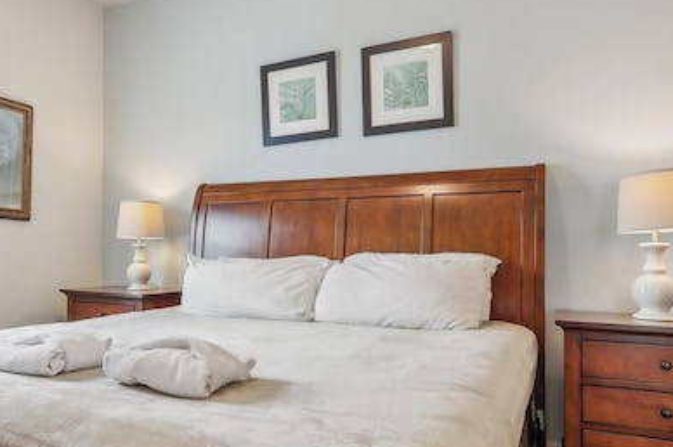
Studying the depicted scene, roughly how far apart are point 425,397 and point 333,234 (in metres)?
1.84

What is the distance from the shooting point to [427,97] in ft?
9.58

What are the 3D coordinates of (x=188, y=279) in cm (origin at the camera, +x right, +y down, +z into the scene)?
(-84, 32, 276)

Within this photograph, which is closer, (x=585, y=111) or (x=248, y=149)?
(x=585, y=111)

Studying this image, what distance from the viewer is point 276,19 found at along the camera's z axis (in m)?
3.35

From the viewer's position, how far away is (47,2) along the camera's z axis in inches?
138

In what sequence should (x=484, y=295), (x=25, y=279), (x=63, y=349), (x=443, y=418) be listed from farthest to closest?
(x=25, y=279), (x=484, y=295), (x=63, y=349), (x=443, y=418)

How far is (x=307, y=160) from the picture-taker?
3210 millimetres

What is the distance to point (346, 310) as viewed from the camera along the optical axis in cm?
232

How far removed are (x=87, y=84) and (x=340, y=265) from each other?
263 cm

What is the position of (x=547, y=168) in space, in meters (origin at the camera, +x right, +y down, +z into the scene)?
(1.06, -0.27, 2.67)

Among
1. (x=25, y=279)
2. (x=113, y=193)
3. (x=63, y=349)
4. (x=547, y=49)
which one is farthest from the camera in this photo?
(x=113, y=193)

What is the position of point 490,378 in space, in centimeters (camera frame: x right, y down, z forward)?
(41, 42, 136)

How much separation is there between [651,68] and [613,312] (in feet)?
3.82

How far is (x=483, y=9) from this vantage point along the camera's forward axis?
2.85 metres

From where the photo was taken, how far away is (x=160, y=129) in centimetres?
368

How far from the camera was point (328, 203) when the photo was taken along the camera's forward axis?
9.77 ft

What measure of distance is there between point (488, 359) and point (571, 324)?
72 centimetres

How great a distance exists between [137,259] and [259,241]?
0.91 m

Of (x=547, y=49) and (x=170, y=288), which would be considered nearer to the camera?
(x=547, y=49)

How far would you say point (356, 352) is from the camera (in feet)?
5.39

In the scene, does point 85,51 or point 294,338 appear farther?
point 85,51

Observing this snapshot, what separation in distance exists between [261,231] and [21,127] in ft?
5.81
